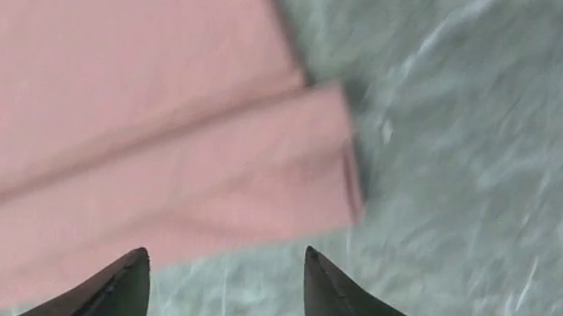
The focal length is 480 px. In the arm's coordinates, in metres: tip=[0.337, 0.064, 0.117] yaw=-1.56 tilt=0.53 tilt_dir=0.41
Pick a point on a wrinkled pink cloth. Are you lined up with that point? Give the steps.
Wrinkled pink cloth: pixel (73, 86)
Spot straight below the gripper: (278, 163)
Error right in the image ≈ -0.108 m
Error up in the image ≈ 0.035 m
Image right, in the arm's axes = (cos(yaw), sin(yaw)) = (cos(-1.56), sin(-1.56)) = (0.011, -1.000)
Image up, in the arm's axes = (-sin(yaw), cos(yaw)) = (1.000, 0.011)
Move = error right × image right + error up × image up = -0.108 × (0.011, -1.000) + 0.035 × (1.000, 0.011) = (0.034, 0.108) m
New position = tip + move = (0.337, 0.064) + (0.034, 0.108) = (0.371, 0.172) m
Length of the move = √(0.034² + 0.108²) = 0.113 m
Lined up (within 0.02 m)? 0.113 ≥ 0.02, so no
